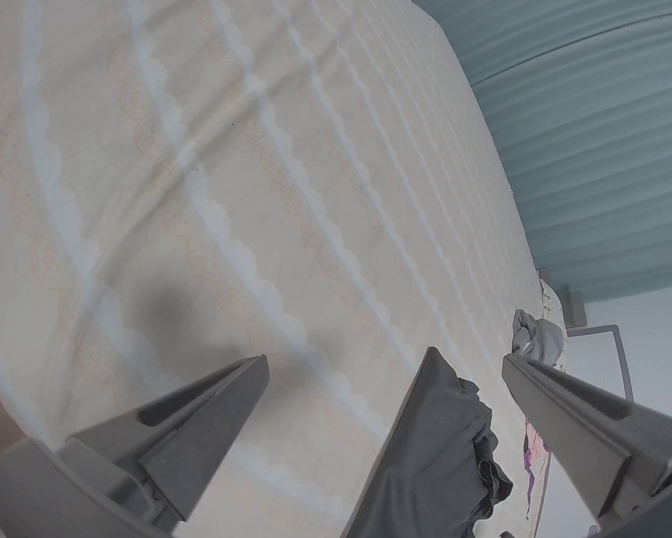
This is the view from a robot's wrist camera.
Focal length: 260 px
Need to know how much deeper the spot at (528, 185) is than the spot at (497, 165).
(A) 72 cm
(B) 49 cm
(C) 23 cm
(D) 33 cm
D
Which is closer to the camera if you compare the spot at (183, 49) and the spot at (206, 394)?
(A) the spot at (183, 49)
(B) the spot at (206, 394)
B
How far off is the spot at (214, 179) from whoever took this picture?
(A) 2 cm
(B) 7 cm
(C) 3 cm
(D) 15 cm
D
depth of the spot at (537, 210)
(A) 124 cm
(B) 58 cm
A
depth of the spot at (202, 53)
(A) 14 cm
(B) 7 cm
A
